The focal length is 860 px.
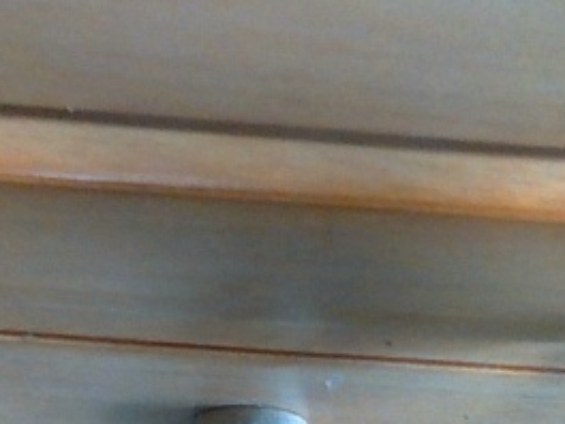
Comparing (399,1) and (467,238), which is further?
(467,238)

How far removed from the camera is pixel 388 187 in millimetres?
76

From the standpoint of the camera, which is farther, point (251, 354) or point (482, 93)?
point (251, 354)

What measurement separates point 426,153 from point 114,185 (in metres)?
0.027

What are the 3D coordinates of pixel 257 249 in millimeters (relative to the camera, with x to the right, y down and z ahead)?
(-3, 4, 83)

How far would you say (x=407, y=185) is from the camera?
0.250 ft

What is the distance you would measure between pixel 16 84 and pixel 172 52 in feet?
0.043

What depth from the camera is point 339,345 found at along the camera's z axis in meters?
0.111

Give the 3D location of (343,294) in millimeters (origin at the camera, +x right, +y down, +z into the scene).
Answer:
(6, 9, 95)

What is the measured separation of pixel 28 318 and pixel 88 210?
0.106 ft

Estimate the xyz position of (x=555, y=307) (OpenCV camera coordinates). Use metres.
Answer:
(0.030, 0.010, 0.100)

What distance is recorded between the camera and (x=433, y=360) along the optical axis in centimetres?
11.5

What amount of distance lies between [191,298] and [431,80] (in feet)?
0.133

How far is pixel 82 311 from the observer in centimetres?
10.1

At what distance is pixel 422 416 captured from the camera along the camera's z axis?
13.6cm

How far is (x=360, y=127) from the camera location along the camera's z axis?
72 mm

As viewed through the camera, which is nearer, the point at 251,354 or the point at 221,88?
the point at 221,88

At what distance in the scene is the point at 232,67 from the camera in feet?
0.217

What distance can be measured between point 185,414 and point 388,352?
0.041m

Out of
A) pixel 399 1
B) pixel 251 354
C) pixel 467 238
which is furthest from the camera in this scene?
pixel 251 354

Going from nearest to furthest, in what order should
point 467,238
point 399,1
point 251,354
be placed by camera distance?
point 399,1 → point 467,238 → point 251,354

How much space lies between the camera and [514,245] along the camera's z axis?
8.6cm
